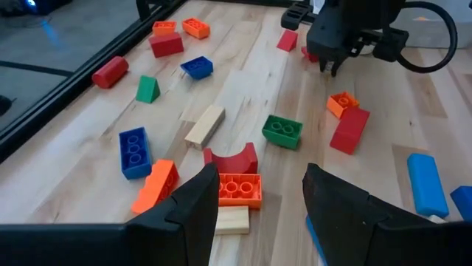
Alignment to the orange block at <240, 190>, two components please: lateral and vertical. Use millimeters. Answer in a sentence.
That's 9 millimeters left and 87 millimeters down.

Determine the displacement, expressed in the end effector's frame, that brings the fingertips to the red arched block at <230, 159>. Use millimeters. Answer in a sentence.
You'd move 20 millimeters left, 75 millimeters down and 172 millimeters forward.

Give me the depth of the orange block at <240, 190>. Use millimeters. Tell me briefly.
Estimated at 257 millimeters.

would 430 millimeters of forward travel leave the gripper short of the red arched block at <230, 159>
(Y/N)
N

